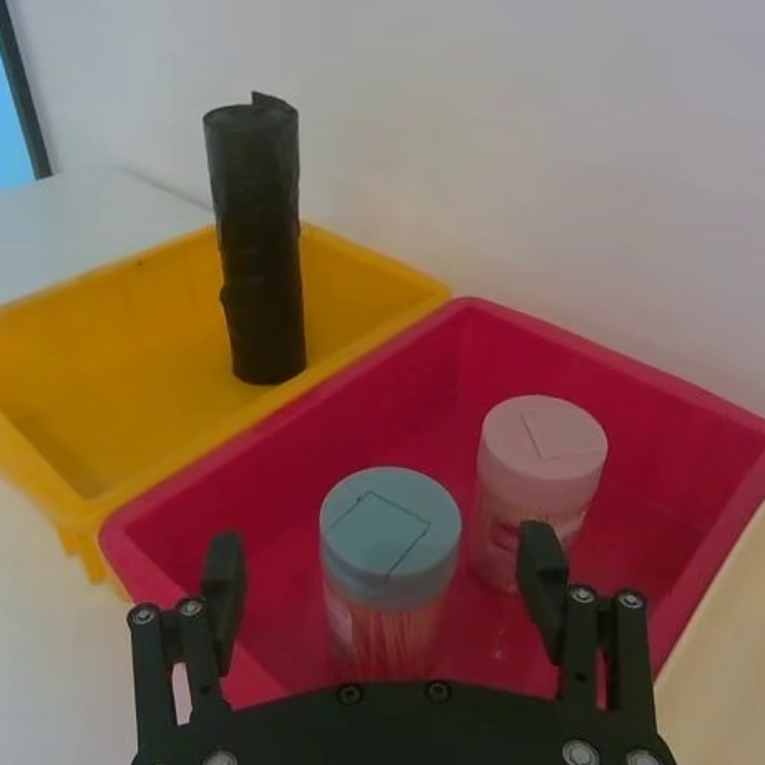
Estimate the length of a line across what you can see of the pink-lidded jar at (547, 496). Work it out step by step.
Real span ≈ 4.2 cm
Endpoints: (479, 486), (589, 503)
Apparent span = √((589 - 479)² + (503 - 486)²) = 111 px
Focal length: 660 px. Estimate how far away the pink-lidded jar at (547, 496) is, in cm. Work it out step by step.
Distance = focal length · real span / apparent span = 660 · 4.2 / 111 = 25.0 cm
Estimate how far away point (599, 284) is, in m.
0.371
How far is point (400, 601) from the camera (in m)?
0.212
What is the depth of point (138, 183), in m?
0.631
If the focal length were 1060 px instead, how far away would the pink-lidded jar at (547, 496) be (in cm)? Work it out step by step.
Distance = focal length · real span / apparent span = 1060 · 4.2 / 111 = 40.1 cm
